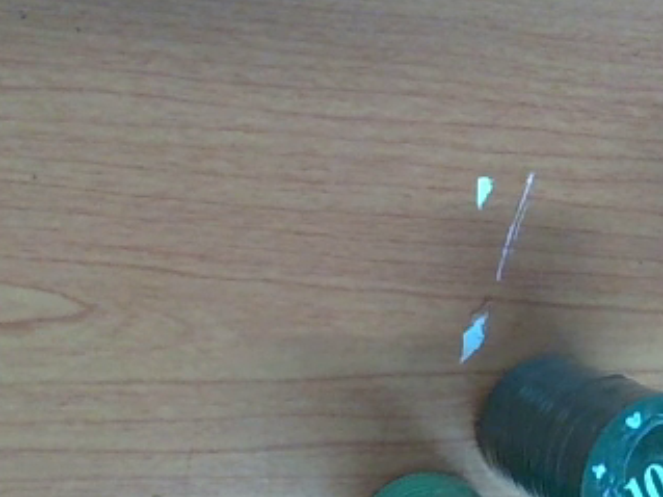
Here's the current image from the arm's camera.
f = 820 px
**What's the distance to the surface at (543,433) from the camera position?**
180 millimetres.

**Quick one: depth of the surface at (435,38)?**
214 millimetres.

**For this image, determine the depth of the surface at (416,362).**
212 millimetres.

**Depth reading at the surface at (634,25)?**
224 millimetres.

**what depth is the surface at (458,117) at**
215 millimetres.

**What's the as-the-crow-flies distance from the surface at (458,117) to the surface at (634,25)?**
57 millimetres.

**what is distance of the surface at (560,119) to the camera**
220 millimetres.

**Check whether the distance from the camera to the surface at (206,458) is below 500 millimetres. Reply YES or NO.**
YES.

